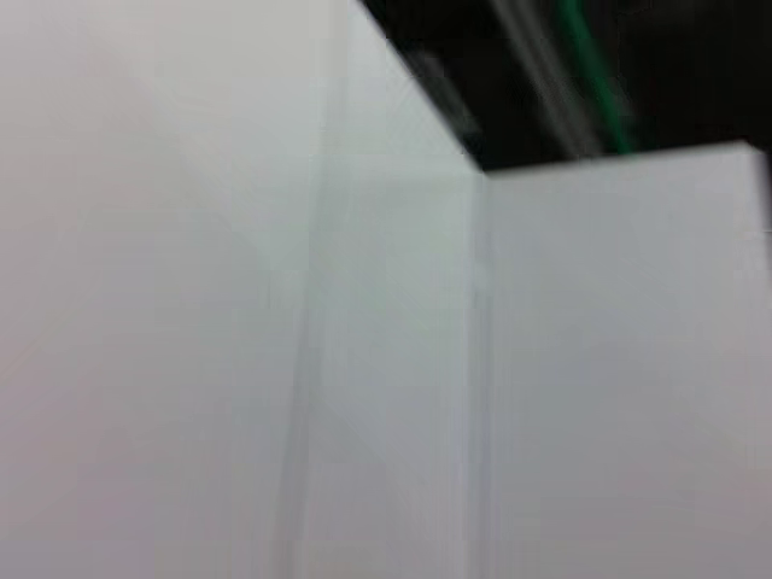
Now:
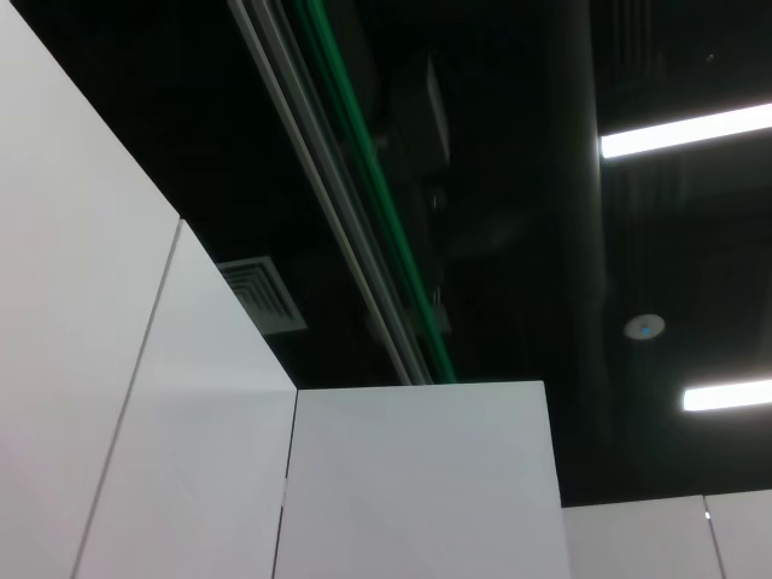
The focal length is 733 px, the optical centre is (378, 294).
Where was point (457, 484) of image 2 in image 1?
[658, 261]
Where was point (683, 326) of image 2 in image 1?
out of view
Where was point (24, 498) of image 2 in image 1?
[253, 267]
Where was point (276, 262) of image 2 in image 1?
[444, 62]
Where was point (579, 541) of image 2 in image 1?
out of view
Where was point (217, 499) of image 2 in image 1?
[416, 278]
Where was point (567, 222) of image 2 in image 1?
out of view
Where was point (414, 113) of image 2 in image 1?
out of view
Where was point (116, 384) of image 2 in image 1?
[317, 166]
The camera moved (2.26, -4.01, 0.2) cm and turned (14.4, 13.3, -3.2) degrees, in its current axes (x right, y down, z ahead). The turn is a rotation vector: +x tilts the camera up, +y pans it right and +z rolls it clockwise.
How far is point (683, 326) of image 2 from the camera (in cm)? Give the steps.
In image 1: out of view, so can't triangulate
Depth ≈ 399.0 cm
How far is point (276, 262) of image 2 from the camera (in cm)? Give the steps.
In image 1: (444, 62)
Lens distortion: small
Without the rotation = (444, 62) rotated by (-14.4, -13.3, 3.2) degrees = (280, 253)
Parallax in y = 253 − 262 = -9 px, too small to triangulate
Depth ≈ 300.6 cm
